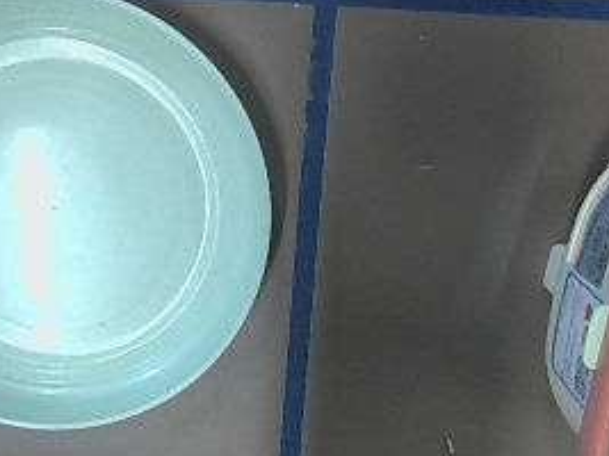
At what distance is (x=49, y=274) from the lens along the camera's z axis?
0.486 m

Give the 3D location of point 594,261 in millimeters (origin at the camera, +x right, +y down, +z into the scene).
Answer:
(115, 13, 430)

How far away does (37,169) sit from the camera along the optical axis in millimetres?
480

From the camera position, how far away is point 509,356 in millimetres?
505

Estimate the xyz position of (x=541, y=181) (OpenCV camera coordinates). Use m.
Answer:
(0.108, -0.021, 0.495)

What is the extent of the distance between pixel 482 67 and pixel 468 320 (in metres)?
0.117

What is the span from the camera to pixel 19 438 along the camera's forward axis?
500 millimetres

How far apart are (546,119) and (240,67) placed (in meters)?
0.141

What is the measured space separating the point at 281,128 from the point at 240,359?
0.111m

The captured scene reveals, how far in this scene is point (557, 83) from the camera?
490mm

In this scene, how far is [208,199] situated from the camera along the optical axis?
485mm

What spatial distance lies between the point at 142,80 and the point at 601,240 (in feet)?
0.686

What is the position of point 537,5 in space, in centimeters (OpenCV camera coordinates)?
(10.3, -9.9, 48.6)

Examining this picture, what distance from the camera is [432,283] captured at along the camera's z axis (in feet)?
1.637

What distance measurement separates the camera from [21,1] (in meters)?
0.466

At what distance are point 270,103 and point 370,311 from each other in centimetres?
10.8

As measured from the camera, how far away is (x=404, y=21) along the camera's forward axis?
0.484m

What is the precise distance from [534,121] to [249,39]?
13.5 cm
